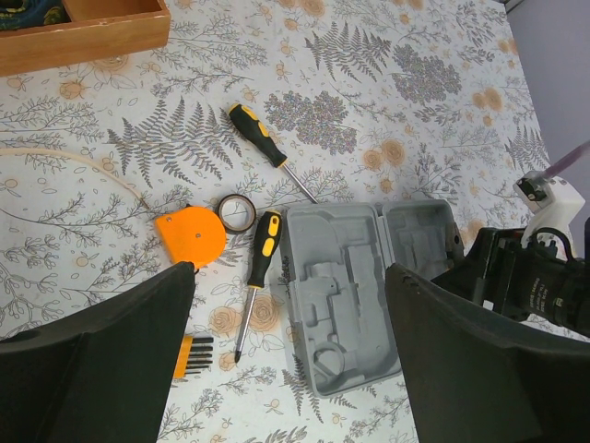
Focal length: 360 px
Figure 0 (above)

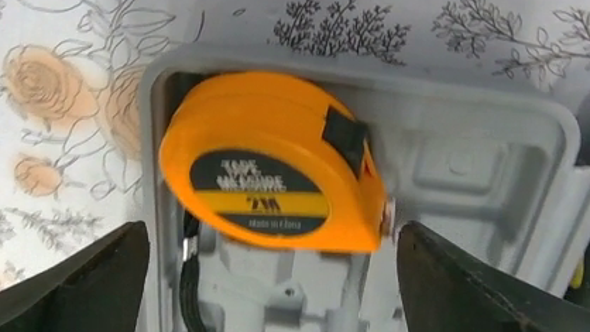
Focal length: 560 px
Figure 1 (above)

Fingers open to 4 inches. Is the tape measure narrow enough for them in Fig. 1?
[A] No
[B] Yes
B
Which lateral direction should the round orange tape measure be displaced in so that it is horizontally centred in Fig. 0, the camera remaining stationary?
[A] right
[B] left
A
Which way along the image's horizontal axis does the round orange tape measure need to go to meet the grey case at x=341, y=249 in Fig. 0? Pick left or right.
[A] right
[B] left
A
